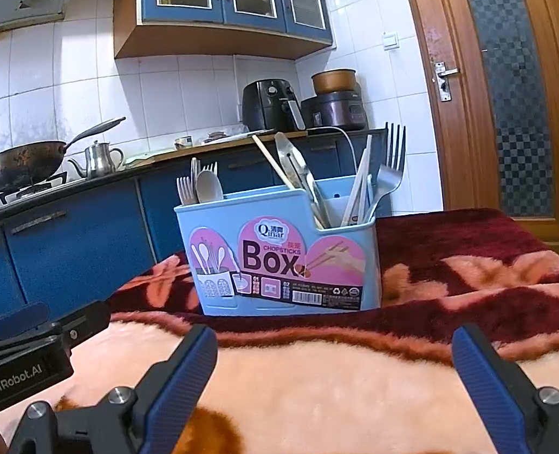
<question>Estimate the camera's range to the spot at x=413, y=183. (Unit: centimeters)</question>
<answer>156.5 centimeters</answer>
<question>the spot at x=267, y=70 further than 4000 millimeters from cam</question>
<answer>Nope</answer>
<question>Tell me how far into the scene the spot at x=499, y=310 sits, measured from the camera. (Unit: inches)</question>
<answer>8.2 inches</answer>
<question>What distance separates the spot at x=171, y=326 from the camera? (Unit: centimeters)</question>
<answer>32.1 centimeters</answer>
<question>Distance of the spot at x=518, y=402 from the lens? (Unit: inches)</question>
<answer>2.3 inches</answer>
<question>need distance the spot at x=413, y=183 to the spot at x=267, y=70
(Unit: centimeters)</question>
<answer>101.1 centimeters</answer>
